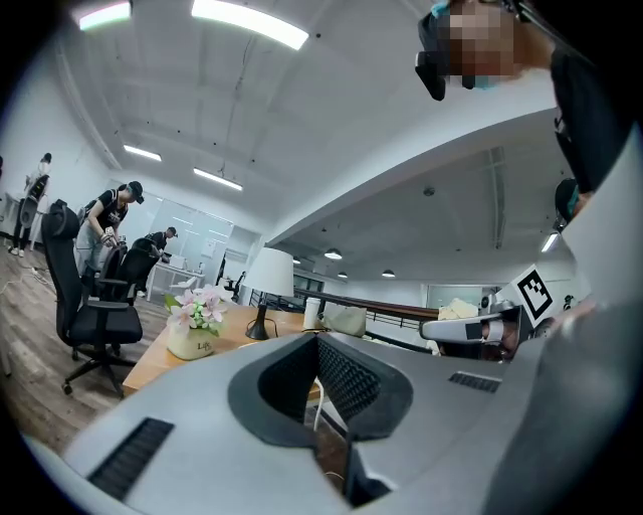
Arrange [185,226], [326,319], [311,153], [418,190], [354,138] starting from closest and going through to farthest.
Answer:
[326,319] → [354,138] → [418,190] → [311,153] → [185,226]

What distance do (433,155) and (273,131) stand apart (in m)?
2.838

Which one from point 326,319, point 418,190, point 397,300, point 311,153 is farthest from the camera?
point 397,300

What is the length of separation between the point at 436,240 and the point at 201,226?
6.393m

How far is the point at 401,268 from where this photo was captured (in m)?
5.479

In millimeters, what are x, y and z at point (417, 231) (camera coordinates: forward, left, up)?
(3391, -2505, 668)

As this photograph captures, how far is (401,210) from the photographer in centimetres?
290.8

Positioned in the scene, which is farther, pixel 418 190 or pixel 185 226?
pixel 185 226

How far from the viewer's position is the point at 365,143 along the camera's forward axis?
1.709 metres

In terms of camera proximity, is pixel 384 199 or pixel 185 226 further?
pixel 185 226

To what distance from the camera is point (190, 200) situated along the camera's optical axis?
331.3 cm

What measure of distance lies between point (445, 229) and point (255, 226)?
5.116 m

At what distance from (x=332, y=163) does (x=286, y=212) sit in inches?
72.50

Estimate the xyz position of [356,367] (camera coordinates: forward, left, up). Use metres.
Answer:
(0.064, -0.019, -0.054)

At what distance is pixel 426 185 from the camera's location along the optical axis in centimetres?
208.5

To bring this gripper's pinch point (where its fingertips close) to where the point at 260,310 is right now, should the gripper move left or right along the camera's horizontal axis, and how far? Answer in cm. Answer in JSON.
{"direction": "left", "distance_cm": 24.1}

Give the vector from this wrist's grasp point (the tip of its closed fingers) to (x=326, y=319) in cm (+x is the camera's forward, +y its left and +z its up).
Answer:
(85.3, -4.5, -35.3)

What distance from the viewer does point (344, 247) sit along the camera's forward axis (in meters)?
5.516

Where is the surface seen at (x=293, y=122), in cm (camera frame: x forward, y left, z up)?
(215.2, 43.1, 243.6)

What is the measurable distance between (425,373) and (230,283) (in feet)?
18.707

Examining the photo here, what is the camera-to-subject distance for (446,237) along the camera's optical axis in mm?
3175

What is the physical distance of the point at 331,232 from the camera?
479.9cm

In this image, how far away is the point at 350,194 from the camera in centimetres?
168.4

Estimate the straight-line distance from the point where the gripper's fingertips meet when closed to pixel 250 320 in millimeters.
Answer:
798

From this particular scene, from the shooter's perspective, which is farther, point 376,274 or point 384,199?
point 376,274

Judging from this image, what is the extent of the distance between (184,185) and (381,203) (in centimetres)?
515.7

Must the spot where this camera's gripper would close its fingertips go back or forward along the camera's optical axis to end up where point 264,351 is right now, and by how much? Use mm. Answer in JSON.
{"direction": "back", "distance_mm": 38}
